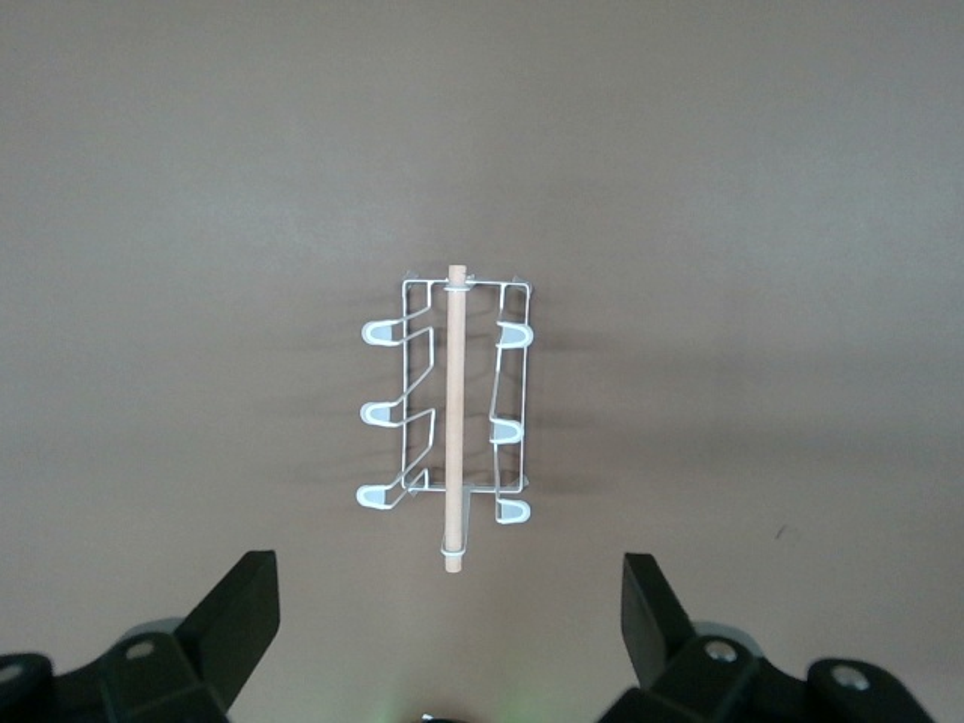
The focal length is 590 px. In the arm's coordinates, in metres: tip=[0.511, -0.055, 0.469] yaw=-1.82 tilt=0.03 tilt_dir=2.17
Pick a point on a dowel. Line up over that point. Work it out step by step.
Dowel: at (457, 286)
Spot straight below the gripper: (486, 377)
Gap right in the picture ≈ -0.015 m
Gap up in the picture ≈ 0.093 m
Picture right, in the arm's axes = (cos(yaw), sin(yaw)) = (cos(-1.82), sin(-1.82)) = (-0.247, -0.969)
Picture up, in the arm's axes = (-sin(yaw), cos(yaw)) = (0.969, -0.247)
Move = gap right × picture right + gap up × picture up = -0.015 × (-0.247, -0.969) + 0.093 × (0.969, -0.247) = (0.094, -0.008) m
Goal = tip + move = (0.511, -0.055) + (0.094, -0.008) = (0.605, -0.063) m
Length of the move = √(0.094² + (-0.008)²) = 0.094 m
Already lined up (within 0.02 m)? 0.094 ≥ 0.02, so no
